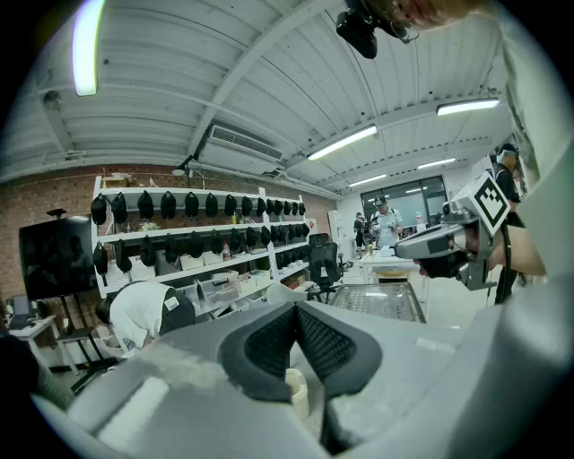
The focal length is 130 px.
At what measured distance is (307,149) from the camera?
2.415 metres

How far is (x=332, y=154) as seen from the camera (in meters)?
2.672

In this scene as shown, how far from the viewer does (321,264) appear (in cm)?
200.1

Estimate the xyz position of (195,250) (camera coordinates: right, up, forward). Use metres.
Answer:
(-0.925, -0.175, 1.153)

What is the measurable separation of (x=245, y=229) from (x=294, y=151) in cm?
186.8

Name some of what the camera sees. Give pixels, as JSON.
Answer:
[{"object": "bin", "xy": [297, 394]}]

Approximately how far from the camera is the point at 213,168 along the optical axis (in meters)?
1.885

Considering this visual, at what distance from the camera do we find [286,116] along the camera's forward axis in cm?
156.6

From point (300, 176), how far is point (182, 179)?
286.8 cm

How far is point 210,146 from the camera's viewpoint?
1.482 metres

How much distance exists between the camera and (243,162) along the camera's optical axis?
203.9cm

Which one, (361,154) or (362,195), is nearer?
(361,154)

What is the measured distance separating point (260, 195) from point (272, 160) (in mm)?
872

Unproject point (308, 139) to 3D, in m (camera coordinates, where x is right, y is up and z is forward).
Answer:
(0.313, 1.663, 2.126)

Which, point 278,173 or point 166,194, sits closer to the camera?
point 166,194

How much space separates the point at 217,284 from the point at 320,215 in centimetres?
386.2

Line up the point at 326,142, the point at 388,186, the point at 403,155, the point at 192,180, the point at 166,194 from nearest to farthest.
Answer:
the point at 166,194
the point at 192,180
the point at 326,142
the point at 403,155
the point at 388,186

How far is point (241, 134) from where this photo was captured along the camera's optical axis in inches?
59.95
